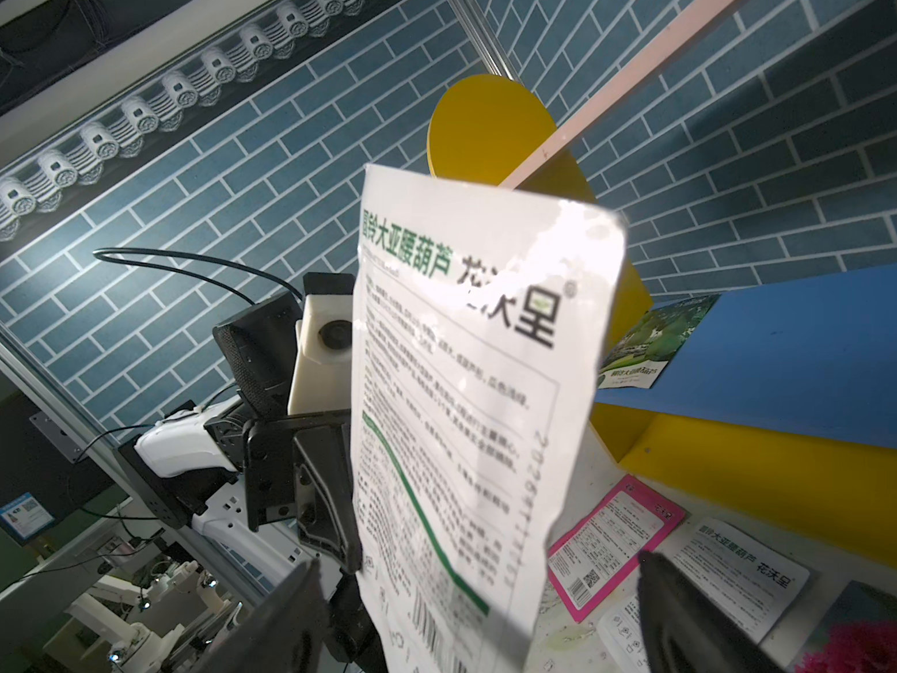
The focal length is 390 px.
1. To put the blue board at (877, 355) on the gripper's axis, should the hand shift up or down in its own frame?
Down.
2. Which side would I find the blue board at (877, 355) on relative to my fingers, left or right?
Right.
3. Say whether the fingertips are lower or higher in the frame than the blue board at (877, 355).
Lower.
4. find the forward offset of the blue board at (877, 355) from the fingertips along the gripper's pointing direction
20.1 cm.
